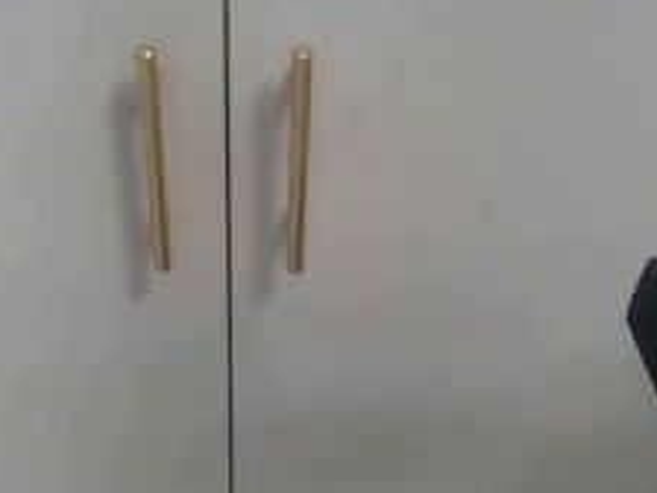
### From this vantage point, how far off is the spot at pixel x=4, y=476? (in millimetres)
I'd say 749 mm.

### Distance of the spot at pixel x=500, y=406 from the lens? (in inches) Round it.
29 in, roughly.

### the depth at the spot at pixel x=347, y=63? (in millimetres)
Its depth is about 534 mm.

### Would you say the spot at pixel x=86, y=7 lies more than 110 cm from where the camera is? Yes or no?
No.

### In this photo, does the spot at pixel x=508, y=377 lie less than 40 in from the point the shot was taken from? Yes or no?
Yes.

